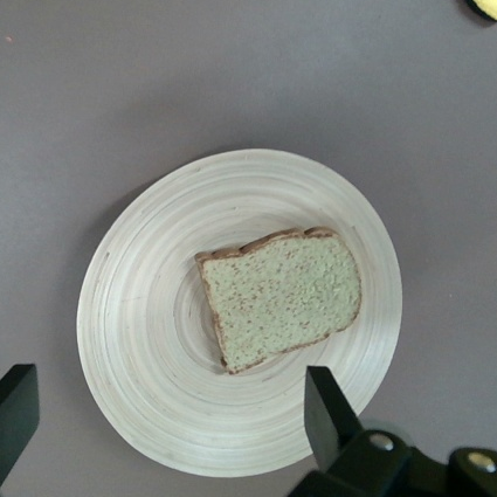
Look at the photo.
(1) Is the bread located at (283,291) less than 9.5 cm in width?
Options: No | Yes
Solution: No
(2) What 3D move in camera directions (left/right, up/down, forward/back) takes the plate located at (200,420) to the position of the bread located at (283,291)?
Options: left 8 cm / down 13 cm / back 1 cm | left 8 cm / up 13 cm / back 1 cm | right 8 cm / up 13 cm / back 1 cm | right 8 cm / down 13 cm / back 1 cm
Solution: right 8 cm / up 13 cm / back 1 cm
